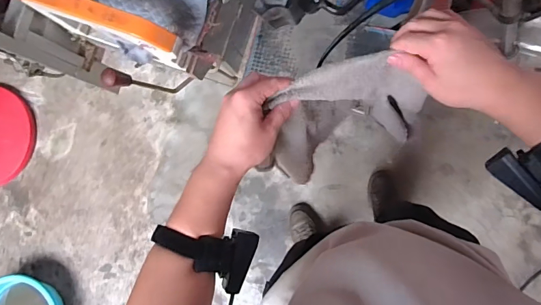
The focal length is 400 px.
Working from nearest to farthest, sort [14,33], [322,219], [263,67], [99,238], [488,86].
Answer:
[488,86] < [14,33] < [263,67] < [322,219] < [99,238]

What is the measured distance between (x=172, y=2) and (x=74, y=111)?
99.0 centimetres

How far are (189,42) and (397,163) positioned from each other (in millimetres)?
900

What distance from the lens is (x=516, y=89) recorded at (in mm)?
398

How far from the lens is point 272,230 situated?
1505mm

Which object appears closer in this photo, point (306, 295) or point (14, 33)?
point (306, 295)

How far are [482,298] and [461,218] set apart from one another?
120.4 cm

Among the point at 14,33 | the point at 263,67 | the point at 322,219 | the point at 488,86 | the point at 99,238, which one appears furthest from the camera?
the point at 99,238

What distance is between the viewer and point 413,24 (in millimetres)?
445

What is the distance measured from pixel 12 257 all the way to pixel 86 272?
325 millimetres

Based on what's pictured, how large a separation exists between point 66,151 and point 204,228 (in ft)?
4.899

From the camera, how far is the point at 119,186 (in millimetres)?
1630

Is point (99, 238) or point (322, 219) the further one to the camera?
point (99, 238)

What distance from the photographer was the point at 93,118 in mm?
1670

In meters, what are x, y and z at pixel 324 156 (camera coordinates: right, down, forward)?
(0.199, 0.014, 1.473)

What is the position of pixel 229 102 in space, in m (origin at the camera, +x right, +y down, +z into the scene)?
(-0.047, -0.057, 0.448)

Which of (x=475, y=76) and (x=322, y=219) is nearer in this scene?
(x=475, y=76)

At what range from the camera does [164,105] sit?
1.613 metres

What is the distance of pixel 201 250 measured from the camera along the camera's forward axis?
0.410 metres

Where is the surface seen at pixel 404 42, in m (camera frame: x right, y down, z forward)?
(0.149, -0.122, 0.443)

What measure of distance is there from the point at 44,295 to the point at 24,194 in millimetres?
446

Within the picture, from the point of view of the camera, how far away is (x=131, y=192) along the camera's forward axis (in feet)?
5.339

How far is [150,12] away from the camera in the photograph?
36.62 inches
